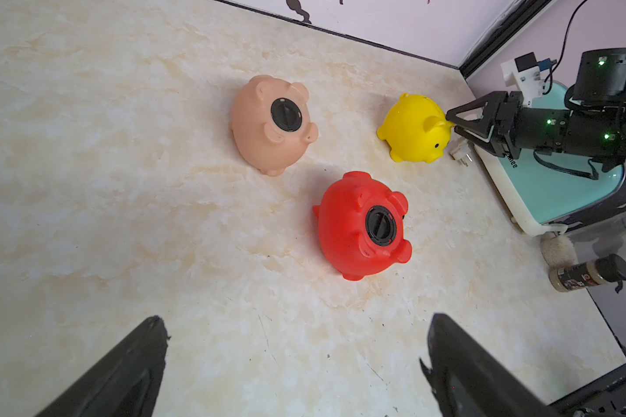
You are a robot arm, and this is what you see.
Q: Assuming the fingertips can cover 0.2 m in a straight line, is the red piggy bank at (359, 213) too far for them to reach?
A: yes
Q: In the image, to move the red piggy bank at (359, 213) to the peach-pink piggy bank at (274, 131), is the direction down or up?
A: up
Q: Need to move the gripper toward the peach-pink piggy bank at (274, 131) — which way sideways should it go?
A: left
